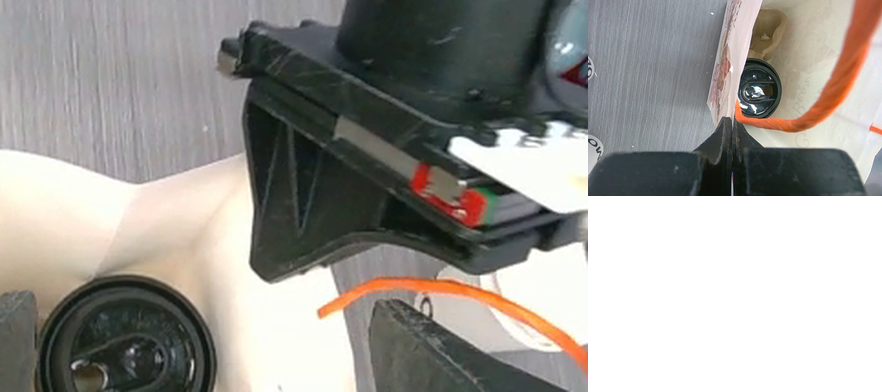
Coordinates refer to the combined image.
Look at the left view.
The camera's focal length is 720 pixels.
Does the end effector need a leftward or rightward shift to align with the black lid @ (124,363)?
Left
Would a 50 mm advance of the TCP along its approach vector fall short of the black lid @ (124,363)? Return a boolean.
True
